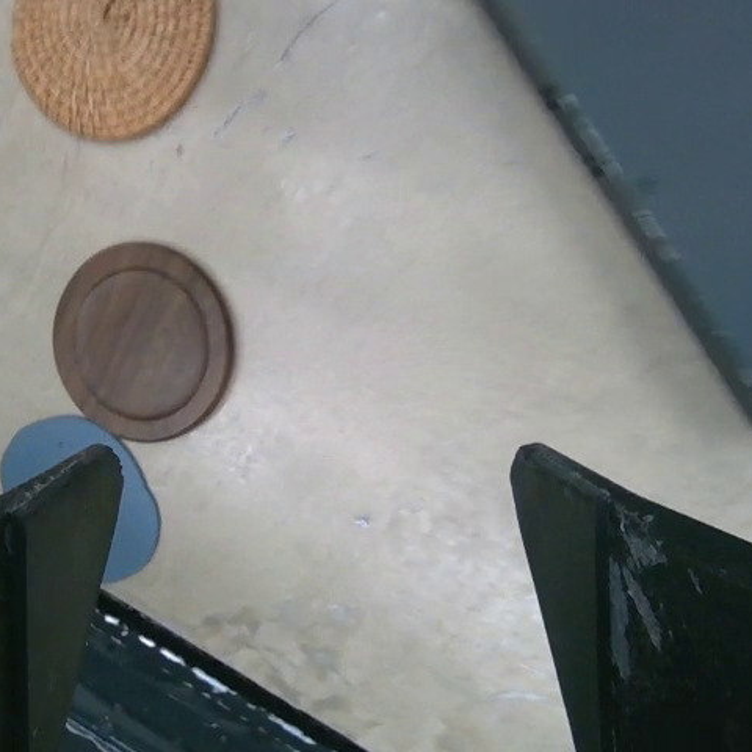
- fingertips nearer the tan coaster at <108, 55> or the dark brown round wooden coaster at <141, 328>: the dark brown round wooden coaster
